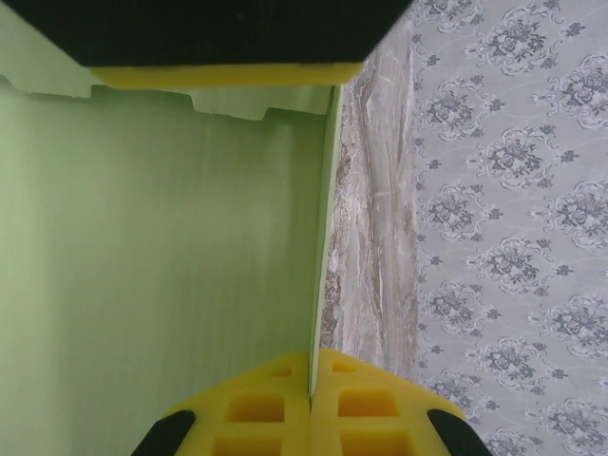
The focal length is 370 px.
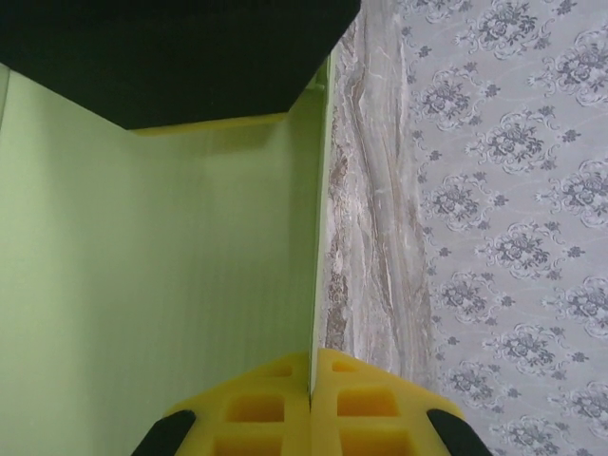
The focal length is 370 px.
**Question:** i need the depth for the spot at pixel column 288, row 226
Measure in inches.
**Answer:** 4.7 inches.

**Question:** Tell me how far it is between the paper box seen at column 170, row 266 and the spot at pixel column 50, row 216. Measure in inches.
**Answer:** 1.6 inches.

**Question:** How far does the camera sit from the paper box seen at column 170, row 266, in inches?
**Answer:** 4.7 inches.

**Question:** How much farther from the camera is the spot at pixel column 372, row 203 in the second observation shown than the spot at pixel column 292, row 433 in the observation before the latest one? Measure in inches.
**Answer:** 10.6 inches.

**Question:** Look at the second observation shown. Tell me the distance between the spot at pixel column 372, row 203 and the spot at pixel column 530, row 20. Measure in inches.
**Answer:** 9.4 inches.

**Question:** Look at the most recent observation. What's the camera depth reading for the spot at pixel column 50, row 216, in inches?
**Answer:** 4.5 inches.

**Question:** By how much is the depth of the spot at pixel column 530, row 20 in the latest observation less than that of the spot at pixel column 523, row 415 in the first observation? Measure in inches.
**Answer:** 2.9 inches.

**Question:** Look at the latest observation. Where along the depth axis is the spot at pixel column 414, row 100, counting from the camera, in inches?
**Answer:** 16.9 inches.

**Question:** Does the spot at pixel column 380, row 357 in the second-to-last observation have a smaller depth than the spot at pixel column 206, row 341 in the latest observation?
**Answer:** No.

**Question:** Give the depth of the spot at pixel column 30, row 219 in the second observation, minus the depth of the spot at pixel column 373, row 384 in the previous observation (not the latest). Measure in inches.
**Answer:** 1.6 inches.

